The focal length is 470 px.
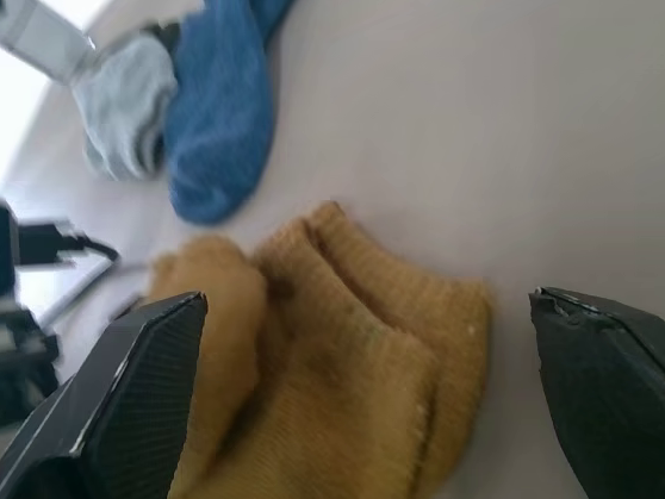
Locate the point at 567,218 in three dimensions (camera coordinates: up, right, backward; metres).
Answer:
(0.007, 0.057, -0.115)

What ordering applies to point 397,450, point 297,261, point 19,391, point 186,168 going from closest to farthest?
1. point 397,450
2. point 297,261
3. point 19,391
4. point 186,168

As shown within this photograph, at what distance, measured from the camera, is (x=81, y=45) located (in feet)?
2.04

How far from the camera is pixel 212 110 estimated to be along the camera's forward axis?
238 millimetres

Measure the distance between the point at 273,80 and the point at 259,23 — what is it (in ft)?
0.10

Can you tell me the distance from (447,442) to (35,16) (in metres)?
0.71

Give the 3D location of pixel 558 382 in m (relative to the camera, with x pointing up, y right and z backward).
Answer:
(-0.024, 0.041, -0.086)

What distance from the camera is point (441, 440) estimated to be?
102 mm

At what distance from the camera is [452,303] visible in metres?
0.12

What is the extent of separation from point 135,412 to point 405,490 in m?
0.06

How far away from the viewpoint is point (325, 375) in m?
0.12

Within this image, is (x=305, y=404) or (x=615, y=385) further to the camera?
(x=305, y=404)

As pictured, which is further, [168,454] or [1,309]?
[1,309]

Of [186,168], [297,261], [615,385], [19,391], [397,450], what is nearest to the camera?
[615,385]

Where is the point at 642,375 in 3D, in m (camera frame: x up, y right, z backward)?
(-0.017, 0.042, -0.063)

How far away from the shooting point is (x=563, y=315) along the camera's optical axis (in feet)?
0.28

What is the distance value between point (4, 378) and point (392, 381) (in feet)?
0.49

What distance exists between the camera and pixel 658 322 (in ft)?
0.24

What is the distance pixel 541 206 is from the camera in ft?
0.40

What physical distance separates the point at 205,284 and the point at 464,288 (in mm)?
64

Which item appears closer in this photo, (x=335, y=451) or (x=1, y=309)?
(x=335, y=451)

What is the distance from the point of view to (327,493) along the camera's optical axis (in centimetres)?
10.0
